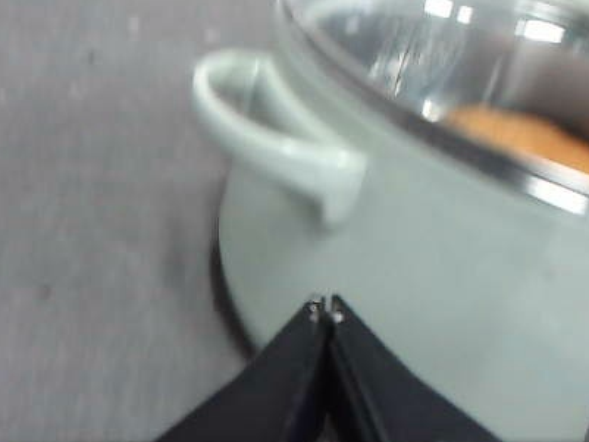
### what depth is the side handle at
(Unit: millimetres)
212

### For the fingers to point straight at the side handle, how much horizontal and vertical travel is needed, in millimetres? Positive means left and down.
18, -13

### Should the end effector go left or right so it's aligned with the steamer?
right

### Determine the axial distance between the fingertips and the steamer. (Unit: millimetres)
49

